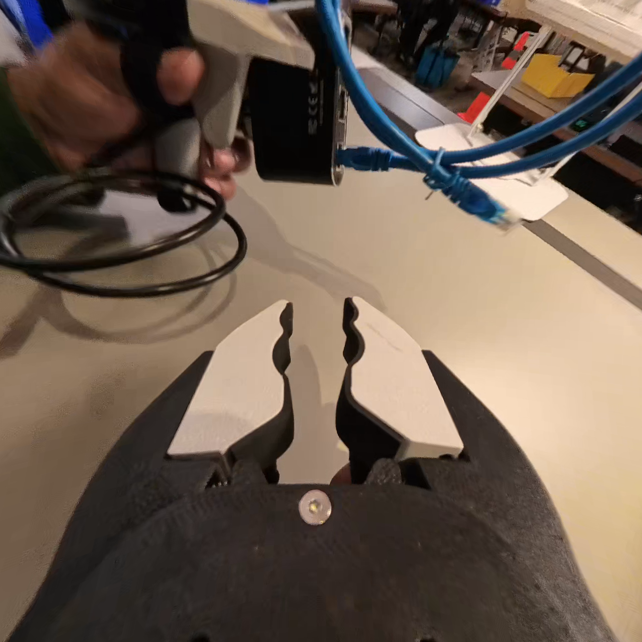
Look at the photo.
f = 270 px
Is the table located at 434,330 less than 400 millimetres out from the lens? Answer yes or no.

yes

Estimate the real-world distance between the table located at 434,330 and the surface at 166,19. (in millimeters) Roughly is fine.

253

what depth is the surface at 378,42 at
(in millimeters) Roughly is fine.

3497

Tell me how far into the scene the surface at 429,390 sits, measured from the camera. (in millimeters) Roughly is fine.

79

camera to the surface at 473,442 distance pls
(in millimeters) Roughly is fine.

65

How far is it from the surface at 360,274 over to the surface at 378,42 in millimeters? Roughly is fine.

4872

